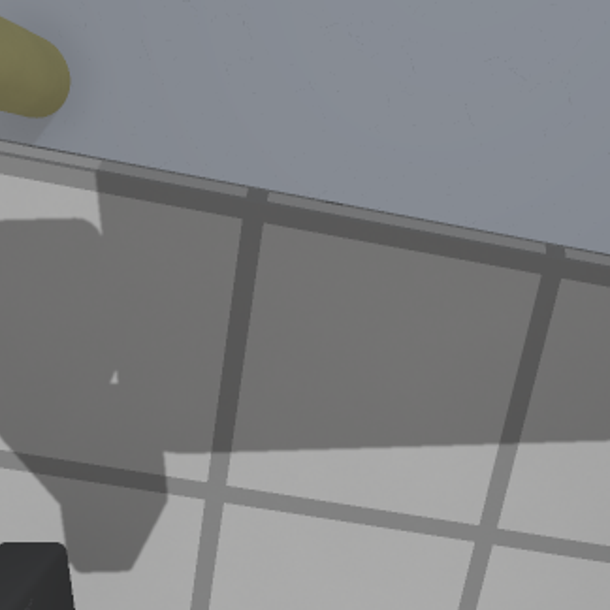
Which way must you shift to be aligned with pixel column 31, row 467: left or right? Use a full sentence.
For alignment with pixel column 31, row 467, the direction of travel is left.
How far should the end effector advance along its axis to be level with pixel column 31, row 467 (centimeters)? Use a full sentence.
Along the gripper's pointing direction, pixel column 31, row 467 lies ahead of the fingertips by 1.5 cm.
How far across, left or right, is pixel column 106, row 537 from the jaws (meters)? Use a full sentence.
The TCP must translate sideways to align with pixel column 106, row 537, by 0.048 m to the left.
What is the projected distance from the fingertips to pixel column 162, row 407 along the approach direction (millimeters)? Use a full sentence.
Pixel column 162, row 407 lies ahead of the gripper tips, along the gripper axis, by 16 mm.
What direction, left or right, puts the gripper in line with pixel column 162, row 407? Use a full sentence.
Compared with the jaws, pixel column 162, row 407 is off to the left.
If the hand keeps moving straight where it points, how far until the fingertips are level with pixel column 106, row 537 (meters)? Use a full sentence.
In the pointing direction, the distance still to close between the jaws and pixel column 106, row 537 is 0.015 m.
